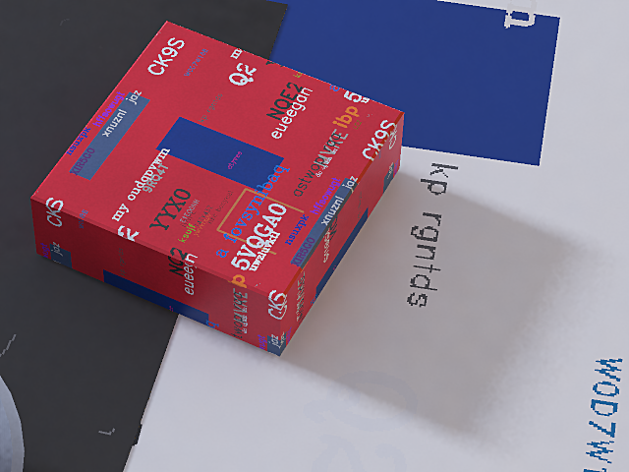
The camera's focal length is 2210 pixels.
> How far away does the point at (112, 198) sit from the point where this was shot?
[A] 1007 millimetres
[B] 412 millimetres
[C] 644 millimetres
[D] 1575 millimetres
[C] 644 millimetres
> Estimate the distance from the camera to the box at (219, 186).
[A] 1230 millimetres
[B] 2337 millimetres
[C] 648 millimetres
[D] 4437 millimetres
[C] 648 millimetres
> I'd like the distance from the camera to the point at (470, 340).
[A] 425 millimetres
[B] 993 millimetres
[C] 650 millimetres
[C] 650 millimetres
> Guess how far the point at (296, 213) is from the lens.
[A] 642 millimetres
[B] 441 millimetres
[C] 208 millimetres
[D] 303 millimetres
[A] 642 millimetres
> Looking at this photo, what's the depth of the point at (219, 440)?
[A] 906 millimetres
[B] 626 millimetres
[B] 626 millimetres
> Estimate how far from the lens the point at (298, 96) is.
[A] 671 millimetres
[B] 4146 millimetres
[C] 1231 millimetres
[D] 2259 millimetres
[A] 671 millimetres
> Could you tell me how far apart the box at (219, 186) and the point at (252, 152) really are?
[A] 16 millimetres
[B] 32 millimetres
[A] 16 millimetres
